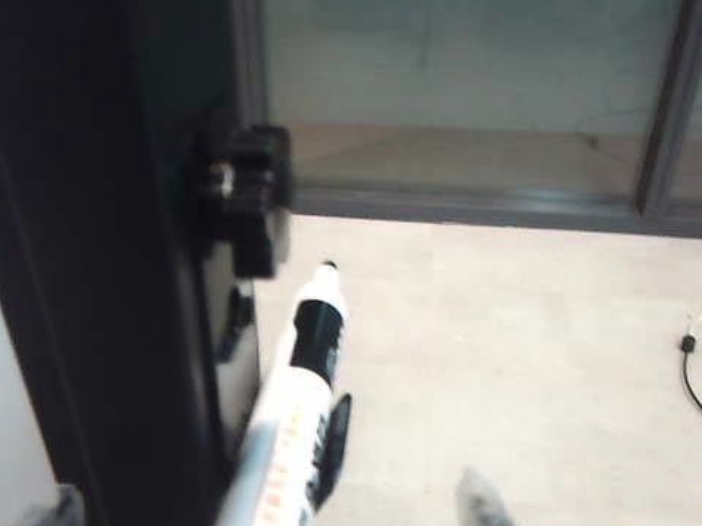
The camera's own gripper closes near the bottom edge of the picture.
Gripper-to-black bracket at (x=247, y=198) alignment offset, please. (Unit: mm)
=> left: 3, up: 40
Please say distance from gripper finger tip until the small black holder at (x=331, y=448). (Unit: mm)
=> 25
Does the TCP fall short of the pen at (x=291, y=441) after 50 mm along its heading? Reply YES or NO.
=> NO.
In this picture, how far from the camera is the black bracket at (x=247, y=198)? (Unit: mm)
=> 90
